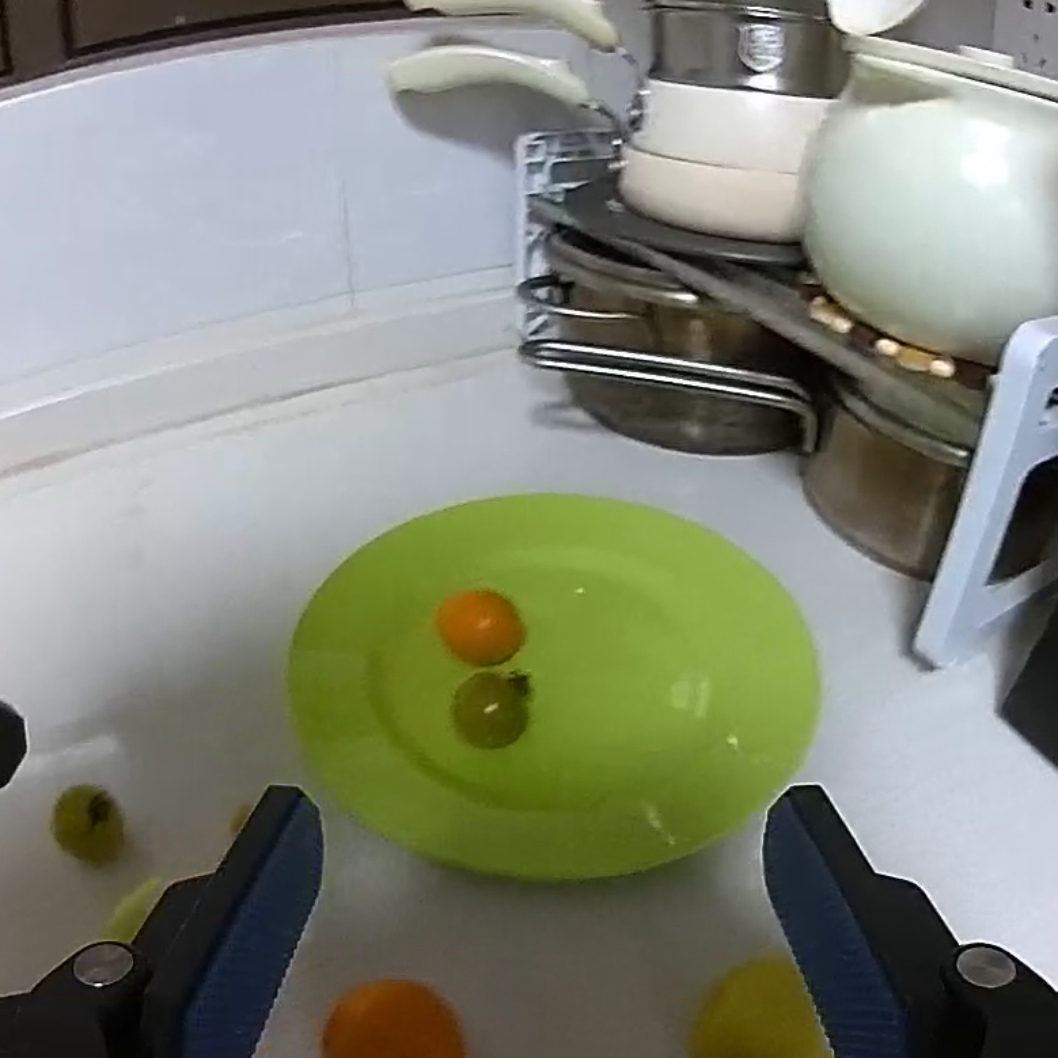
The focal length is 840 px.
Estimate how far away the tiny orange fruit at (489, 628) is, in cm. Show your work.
True size ≈ 3.6 cm
Edges: (436, 628), (524, 628)
Size in pixels = 524 - 436 = 88 px
Depth = focal length * true size / size in pixels = 840 * 3.6 / 88 = 34.4 cm
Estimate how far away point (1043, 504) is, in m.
0.340
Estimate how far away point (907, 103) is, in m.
0.267
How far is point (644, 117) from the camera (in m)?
0.437
